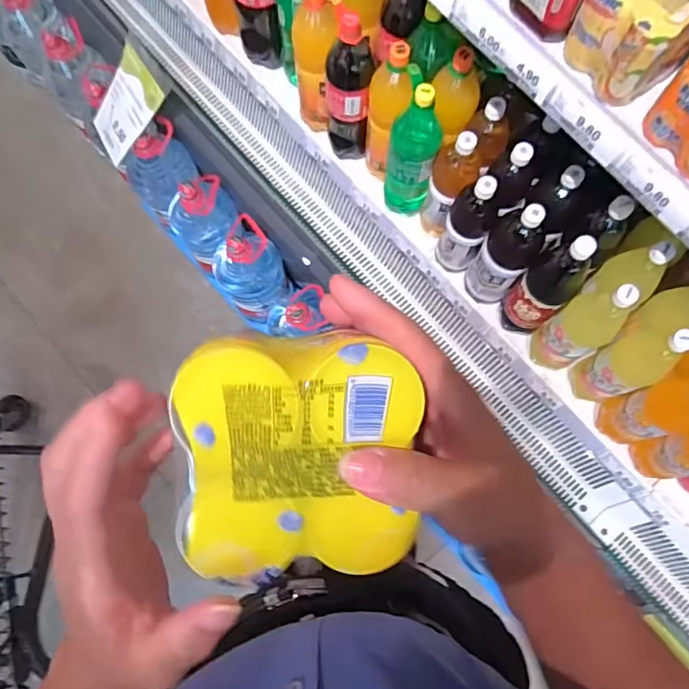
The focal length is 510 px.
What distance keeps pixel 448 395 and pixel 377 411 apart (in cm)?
4.4

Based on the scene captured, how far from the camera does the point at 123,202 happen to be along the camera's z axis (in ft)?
4.810

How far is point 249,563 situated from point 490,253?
758mm

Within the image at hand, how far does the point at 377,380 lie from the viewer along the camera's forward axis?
0.231 metres

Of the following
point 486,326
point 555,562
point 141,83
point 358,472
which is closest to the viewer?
point 358,472

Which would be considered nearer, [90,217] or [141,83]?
[141,83]

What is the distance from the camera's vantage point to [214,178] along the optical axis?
1.126 metres

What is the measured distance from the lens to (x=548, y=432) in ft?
3.308

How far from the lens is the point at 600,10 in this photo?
1.975ft

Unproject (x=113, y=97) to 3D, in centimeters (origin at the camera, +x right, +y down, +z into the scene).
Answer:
(-48.4, -50.5, 117.5)

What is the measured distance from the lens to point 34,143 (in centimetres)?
138.8

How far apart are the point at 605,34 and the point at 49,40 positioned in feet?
3.893

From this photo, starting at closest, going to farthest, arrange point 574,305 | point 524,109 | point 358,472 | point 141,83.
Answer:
point 358,472
point 574,305
point 524,109
point 141,83

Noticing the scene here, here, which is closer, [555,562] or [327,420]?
[327,420]

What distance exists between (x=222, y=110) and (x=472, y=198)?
0.635 metres

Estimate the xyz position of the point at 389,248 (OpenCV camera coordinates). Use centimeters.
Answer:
(9.7, -19.1, 111.1)

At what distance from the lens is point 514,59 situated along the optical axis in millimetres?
706

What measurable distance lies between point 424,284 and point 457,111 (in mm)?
322

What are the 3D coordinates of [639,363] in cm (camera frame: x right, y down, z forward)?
(48.3, 3.7, 83.2)

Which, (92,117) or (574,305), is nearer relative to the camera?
(574,305)

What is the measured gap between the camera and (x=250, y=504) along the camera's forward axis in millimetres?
229

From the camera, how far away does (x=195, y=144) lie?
1.202 m

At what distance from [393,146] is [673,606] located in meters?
0.993
